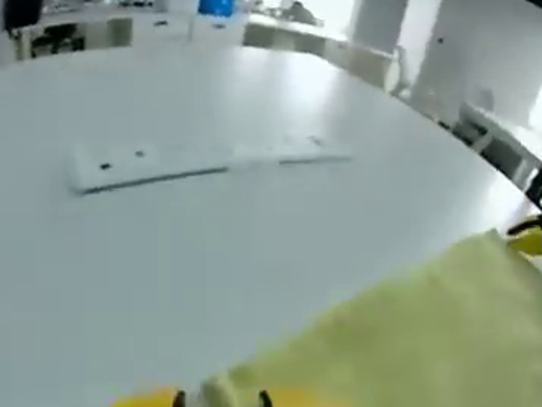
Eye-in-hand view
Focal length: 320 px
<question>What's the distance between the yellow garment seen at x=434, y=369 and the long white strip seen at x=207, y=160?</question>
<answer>about 24.1 cm</answer>
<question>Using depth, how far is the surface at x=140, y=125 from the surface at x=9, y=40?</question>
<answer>about 178.4 cm</answer>
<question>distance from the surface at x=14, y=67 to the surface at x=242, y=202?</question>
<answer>about 68.6 cm</answer>
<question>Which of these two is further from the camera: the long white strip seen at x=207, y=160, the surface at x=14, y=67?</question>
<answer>the surface at x=14, y=67</answer>
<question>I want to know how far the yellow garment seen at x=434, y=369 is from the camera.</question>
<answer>about 15.4 cm</answer>
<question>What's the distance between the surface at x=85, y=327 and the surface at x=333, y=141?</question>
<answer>about 33.6 cm</answer>
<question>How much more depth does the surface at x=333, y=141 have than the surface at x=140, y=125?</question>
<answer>about 6.9 cm</answer>
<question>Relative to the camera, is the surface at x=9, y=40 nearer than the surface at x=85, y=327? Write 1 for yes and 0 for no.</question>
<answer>0</answer>
